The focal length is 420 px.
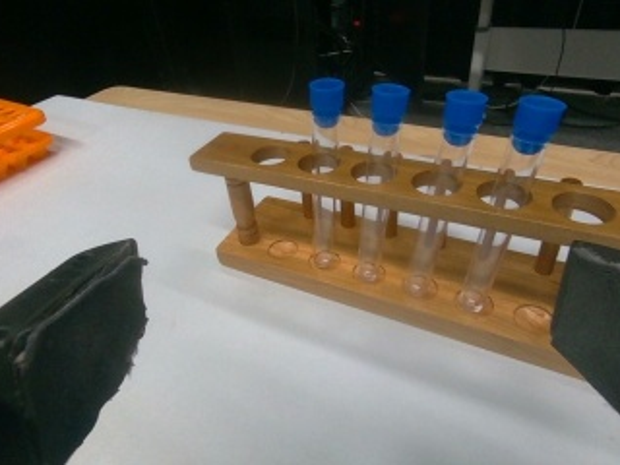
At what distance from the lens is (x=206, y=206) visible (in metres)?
0.351

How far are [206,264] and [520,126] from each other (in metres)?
0.211

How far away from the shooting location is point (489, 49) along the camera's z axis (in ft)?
4.988

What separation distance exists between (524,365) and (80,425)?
208mm

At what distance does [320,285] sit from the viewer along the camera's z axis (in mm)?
255

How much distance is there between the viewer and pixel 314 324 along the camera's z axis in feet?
0.805

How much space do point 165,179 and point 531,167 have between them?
31.5 cm

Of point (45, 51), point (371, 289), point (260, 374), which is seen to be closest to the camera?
point (260, 374)

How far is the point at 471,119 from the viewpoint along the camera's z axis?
17.2cm

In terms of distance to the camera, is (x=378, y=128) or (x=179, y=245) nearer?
(x=378, y=128)

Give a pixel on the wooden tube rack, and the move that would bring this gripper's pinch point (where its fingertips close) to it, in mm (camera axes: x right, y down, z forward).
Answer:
(436, 206), offset (49, -18, 73)

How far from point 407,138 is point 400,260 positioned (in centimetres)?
23.1

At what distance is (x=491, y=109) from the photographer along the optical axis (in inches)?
71.45

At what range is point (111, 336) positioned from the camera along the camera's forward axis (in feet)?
0.243

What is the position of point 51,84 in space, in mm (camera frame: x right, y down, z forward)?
(-750, -430, 1201)

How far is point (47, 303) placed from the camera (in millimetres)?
62

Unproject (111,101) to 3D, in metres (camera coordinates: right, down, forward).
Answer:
(-0.299, -0.197, 0.626)

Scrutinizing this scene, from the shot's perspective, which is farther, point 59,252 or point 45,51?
point 45,51
